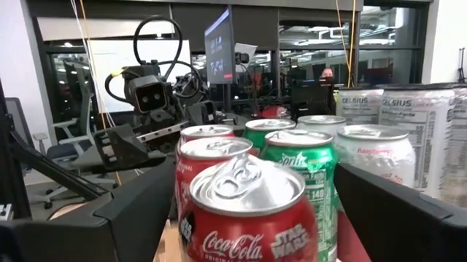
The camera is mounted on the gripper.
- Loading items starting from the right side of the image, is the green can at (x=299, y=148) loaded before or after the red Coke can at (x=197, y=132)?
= before
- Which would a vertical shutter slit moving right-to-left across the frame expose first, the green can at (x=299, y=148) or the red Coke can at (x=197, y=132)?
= the green can
